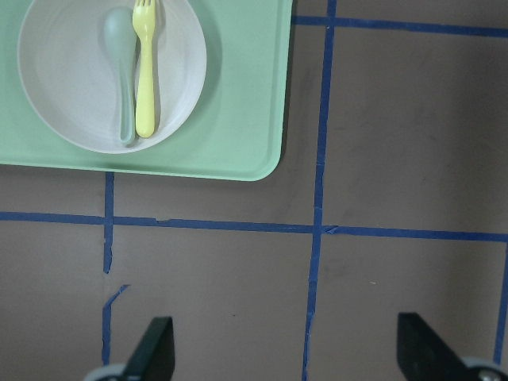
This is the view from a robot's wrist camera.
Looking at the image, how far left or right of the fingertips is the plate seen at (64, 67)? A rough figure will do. Left 23 centimetres.
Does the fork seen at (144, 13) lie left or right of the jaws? Left.
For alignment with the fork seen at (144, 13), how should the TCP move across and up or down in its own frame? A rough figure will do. Left 13 centimetres, then up 22 centimetres.
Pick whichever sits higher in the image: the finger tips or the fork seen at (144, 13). The fork seen at (144, 13).
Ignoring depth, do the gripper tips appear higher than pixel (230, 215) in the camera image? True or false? False.
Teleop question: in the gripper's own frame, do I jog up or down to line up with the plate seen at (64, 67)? Up.
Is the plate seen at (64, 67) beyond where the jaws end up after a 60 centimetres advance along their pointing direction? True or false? False.
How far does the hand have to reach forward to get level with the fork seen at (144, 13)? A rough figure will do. 25 centimetres.
